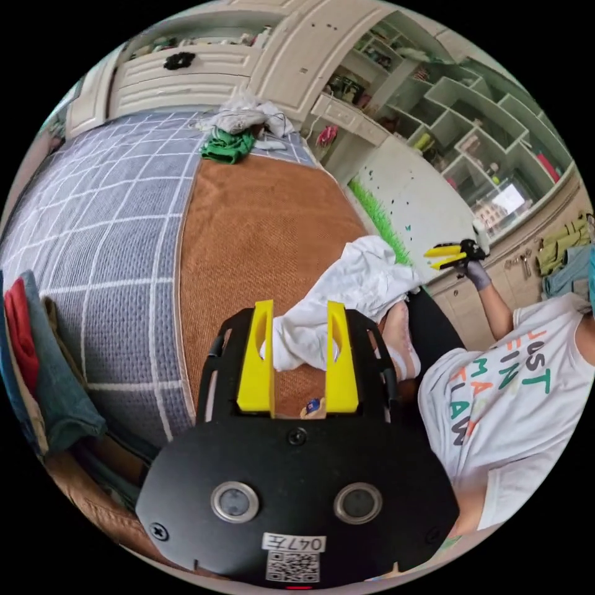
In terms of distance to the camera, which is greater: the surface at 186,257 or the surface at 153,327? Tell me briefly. Probably the surface at 186,257.
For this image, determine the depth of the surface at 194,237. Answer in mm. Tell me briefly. Roughly 417 millimetres.
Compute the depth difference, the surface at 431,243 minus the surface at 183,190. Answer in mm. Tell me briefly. 902 millimetres more distance.
